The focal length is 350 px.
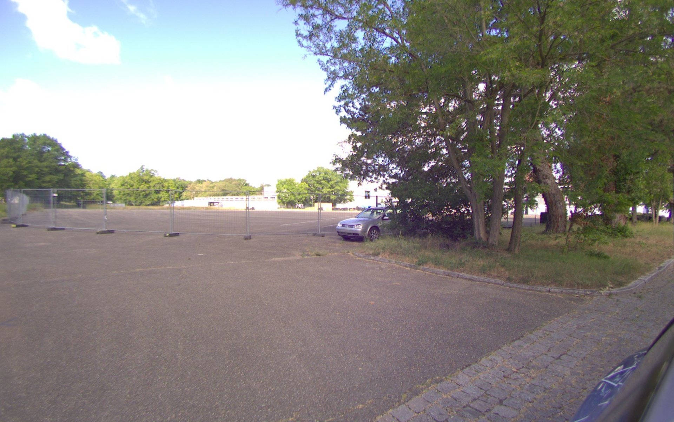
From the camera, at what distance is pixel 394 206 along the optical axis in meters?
12.4

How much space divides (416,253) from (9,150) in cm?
7454

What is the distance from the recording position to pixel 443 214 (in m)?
11.1

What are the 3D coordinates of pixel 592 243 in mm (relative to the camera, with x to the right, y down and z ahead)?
(7837, 1059, 10529)

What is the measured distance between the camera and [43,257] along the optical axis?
905 centimetres

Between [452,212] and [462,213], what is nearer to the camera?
[462,213]

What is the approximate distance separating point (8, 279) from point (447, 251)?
10104 mm

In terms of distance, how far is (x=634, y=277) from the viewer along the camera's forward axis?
776 cm

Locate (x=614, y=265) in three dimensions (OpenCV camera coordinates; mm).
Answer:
(6624, 1325, 8173)

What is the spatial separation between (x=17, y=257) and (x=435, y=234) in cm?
1199

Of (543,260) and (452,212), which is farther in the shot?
(452,212)

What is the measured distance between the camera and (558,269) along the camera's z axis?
737 centimetres

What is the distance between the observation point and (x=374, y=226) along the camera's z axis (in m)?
14.3

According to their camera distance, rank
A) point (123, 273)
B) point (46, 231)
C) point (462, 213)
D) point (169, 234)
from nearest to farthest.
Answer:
point (123, 273), point (462, 213), point (169, 234), point (46, 231)

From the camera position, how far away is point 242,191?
580 inches

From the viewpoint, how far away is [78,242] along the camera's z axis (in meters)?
12.5

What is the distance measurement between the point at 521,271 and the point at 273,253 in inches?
270

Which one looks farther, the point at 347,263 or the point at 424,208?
the point at 424,208

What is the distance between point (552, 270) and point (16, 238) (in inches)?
692

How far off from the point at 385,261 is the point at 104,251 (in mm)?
8269

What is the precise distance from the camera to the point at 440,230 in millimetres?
11896

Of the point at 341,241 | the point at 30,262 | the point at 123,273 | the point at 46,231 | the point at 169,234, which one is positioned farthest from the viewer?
the point at 46,231

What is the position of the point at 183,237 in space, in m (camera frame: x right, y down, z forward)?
(-6.21, 1.23, 14.56)
